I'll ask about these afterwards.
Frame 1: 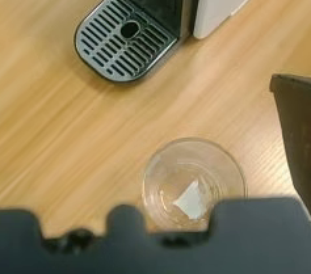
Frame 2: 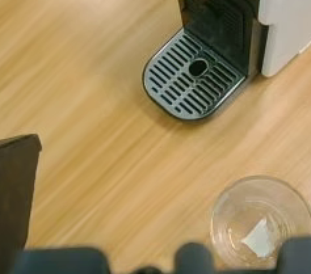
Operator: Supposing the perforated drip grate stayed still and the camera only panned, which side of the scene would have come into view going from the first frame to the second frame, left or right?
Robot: left
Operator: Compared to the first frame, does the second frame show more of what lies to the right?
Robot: no
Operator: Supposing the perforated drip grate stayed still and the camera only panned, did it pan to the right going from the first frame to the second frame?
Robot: no
